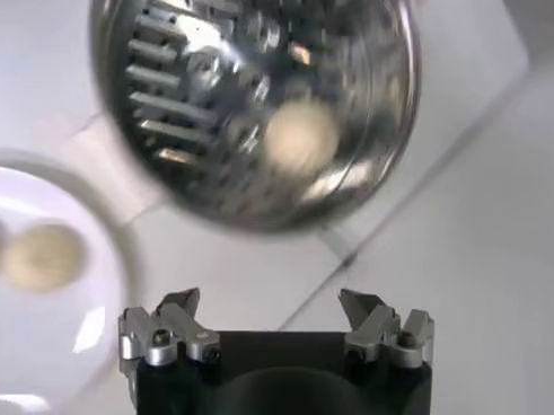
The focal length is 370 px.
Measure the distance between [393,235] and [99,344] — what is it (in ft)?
1.383

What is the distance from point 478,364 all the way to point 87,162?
0.526m

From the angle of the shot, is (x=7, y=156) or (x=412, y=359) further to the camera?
(x=7, y=156)

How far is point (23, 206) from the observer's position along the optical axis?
1.343 ft

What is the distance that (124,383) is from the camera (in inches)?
17.87

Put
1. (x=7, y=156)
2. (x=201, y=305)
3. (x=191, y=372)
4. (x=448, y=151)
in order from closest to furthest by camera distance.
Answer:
(x=191, y=372), (x=7, y=156), (x=201, y=305), (x=448, y=151)

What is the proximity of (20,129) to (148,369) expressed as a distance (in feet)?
1.363

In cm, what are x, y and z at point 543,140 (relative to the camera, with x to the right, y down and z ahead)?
(33.3, -8.4, 48.3)

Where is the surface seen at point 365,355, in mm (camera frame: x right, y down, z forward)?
(34, 58, 147)

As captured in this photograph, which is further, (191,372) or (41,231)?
(41,231)

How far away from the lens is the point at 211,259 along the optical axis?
506 mm

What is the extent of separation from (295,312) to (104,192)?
317 mm

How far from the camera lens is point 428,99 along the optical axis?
2.066 feet

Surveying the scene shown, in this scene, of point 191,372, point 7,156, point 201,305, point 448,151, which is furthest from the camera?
point 448,151

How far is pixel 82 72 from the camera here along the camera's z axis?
44.4cm

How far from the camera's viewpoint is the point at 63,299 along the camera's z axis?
1.442 ft

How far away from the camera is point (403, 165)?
0.617m

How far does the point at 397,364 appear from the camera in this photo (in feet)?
0.487

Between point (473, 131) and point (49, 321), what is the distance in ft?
2.167

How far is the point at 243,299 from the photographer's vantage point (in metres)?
0.524

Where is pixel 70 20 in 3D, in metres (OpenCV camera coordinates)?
(-0.256, -0.231, 0.439)

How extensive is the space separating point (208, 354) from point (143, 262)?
0.363 metres
